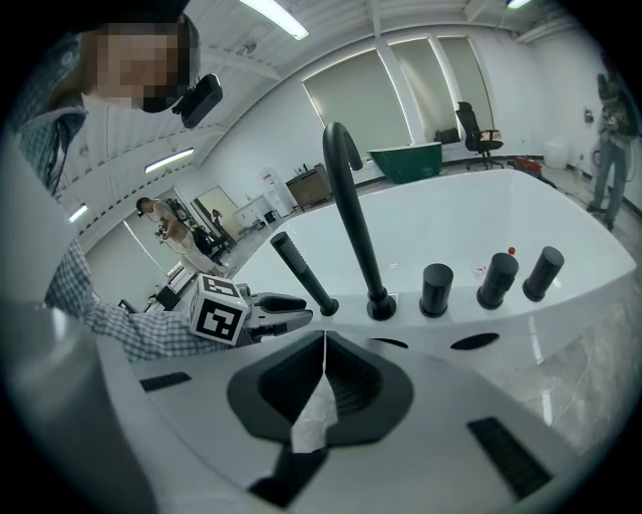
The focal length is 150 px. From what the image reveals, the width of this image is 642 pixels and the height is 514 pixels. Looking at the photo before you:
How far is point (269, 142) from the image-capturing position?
2.92m

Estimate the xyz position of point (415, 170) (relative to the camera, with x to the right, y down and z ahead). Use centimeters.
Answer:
(150.2, -139.2, 204.8)

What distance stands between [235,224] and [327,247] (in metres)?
4.41

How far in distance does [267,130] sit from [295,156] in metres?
0.93

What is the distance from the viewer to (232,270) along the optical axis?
2.55 metres

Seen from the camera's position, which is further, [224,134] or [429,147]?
[224,134]

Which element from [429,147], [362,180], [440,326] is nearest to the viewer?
[440,326]

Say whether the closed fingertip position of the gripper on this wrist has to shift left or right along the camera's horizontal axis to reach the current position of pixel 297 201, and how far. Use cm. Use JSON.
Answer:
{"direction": "left", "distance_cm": 57.6}

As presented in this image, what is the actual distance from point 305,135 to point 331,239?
9.959ft

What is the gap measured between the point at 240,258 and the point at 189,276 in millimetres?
2159

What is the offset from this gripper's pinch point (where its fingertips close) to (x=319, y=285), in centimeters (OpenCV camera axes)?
(0.0, 0.2, 16.7)

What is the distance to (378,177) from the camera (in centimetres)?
285.8

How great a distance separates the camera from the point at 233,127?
2.77 m

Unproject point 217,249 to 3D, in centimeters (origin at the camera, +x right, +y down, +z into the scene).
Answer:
(-307.8, -18.3, 387.1)

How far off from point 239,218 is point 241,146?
2.00 metres

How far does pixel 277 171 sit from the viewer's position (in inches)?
132.15

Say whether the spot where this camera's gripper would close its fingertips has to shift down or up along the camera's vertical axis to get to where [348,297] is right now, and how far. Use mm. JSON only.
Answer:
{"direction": "down", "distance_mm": 38}

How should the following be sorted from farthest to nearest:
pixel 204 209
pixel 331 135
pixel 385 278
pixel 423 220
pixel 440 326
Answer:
pixel 204 209 > pixel 385 278 > pixel 423 220 > pixel 440 326 > pixel 331 135

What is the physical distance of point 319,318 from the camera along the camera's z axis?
1.024 feet

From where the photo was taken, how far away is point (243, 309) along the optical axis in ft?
0.56

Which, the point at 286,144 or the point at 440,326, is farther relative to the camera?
the point at 286,144

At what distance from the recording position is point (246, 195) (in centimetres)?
400.7

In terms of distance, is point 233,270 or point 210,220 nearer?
point 233,270

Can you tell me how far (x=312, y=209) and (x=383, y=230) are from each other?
262.0cm

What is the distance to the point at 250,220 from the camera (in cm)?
401.4

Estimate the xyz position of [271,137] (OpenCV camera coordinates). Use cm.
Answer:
(-118.6, -270.9, 283.7)

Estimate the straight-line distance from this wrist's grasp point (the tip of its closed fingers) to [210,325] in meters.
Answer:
0.15
